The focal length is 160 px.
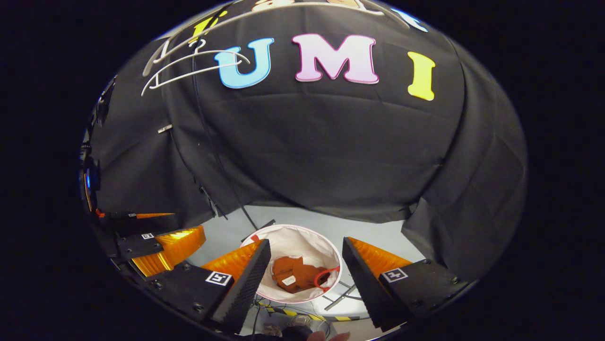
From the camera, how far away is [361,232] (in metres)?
0.951

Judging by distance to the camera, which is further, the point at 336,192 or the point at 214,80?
the point at 336,192

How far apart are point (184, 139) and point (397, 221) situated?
1.702 m

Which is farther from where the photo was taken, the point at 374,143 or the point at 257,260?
the point at 374,143

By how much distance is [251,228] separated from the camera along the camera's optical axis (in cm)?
111.2

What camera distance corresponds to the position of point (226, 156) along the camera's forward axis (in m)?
0.847

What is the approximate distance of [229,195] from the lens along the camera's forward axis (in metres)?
1.079

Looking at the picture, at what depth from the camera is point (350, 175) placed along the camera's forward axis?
2.688ft

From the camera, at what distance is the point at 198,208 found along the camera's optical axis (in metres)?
1.084

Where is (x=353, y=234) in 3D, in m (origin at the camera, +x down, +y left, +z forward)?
(0.476, -0.347, 0.945)

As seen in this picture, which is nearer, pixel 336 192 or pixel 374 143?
pixel 374 143

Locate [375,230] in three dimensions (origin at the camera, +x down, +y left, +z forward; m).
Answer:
(0.465, -0.524, 0.949)

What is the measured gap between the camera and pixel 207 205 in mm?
1103

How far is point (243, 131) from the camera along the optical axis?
2.391 feet

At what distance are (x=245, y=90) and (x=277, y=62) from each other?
0.216 metres

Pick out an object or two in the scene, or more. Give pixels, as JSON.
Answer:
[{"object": "hanger", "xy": [193, 68]}, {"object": "hamper", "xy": [298, 237]}]

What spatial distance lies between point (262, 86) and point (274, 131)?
26.5 centimetres

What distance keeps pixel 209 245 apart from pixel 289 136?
1267 mm
